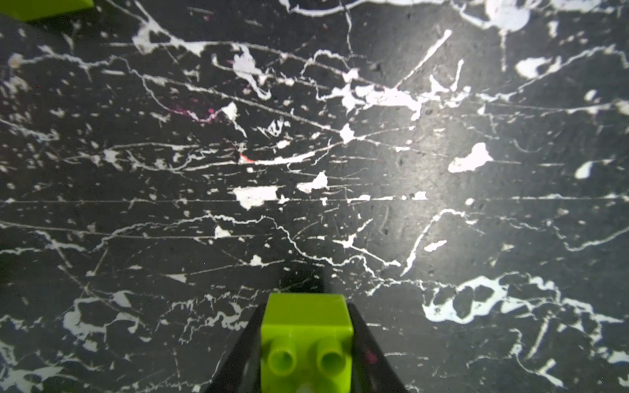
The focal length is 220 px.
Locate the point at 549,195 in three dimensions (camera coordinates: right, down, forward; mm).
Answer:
(115, 1, 104)

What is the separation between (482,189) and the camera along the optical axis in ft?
0.338

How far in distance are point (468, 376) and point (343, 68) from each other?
0.168 metres

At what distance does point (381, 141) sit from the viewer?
0.098 meters

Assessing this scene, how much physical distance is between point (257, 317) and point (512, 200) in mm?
125

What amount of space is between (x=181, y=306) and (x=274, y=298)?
5.9 cm

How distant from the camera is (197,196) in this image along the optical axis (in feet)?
0.336

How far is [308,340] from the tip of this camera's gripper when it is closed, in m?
0.020

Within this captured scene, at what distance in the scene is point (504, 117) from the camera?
9.7 centimetres

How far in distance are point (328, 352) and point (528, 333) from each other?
0.125 m

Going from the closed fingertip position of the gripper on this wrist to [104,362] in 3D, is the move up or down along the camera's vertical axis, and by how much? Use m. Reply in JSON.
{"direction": "down", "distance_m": 0.037}

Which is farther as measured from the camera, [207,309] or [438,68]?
[207,309]

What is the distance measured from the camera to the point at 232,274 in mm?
110

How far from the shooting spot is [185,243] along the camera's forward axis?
4.20 inches

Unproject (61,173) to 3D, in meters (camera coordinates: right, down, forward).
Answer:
(-0.112, -0.008, 0.100)

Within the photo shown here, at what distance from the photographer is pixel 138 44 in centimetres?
9.0

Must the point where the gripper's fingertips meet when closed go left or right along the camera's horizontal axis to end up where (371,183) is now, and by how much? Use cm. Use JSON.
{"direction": "right", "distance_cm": 2.9}

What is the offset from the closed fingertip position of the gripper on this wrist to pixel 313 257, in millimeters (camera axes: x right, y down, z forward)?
(3, -20, 13)

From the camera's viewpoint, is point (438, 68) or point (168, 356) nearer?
point (438, 68)

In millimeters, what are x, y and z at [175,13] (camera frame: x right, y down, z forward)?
(-52, -67, 88)

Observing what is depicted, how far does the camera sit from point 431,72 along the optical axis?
0.093m

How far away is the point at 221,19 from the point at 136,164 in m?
0.069

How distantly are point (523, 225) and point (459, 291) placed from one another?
4.3cm

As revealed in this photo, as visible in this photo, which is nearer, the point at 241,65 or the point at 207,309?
the point at 241,65

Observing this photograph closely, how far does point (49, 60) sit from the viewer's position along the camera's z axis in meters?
0.090
